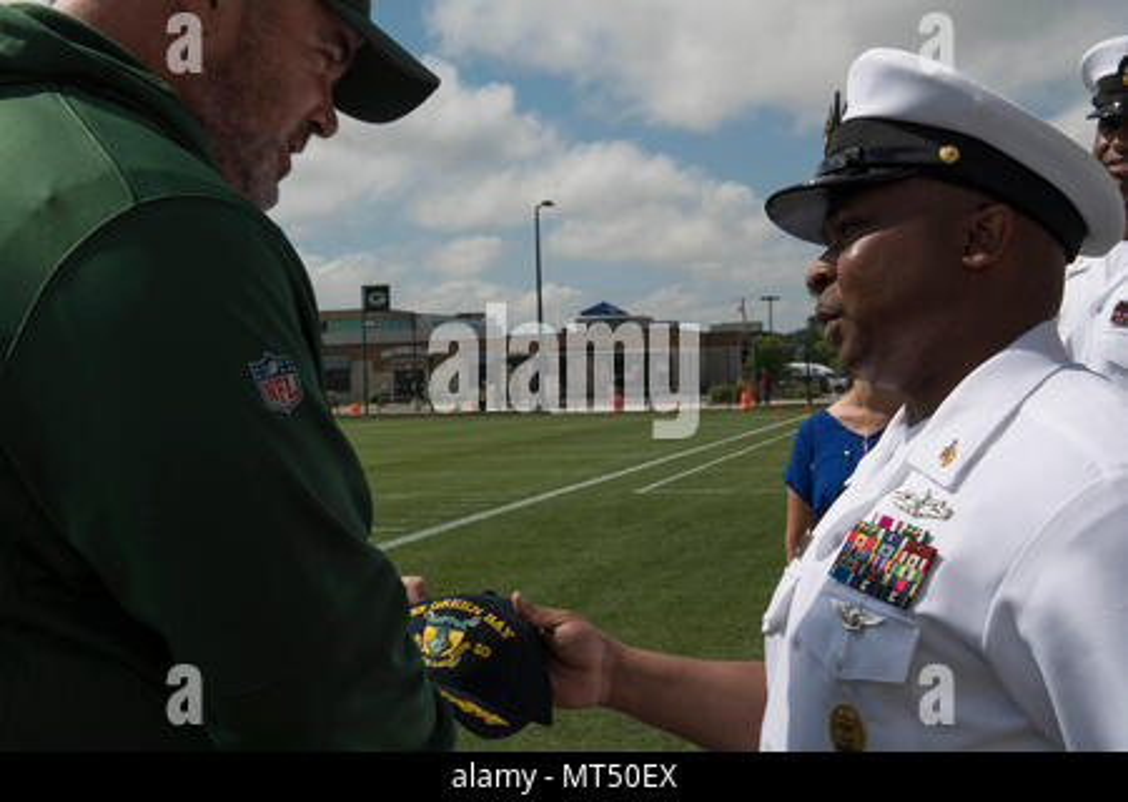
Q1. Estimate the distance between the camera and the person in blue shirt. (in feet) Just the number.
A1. 13.1

